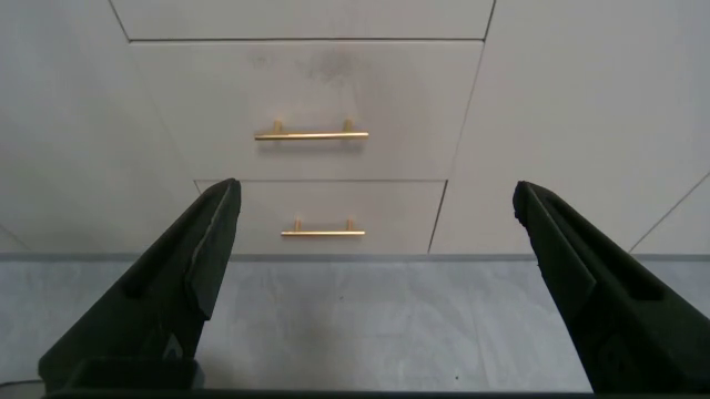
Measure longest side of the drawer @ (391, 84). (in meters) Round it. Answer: Somewhere around 0.39 meters.
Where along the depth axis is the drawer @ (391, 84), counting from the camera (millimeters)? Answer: It's 430 millimeters away.
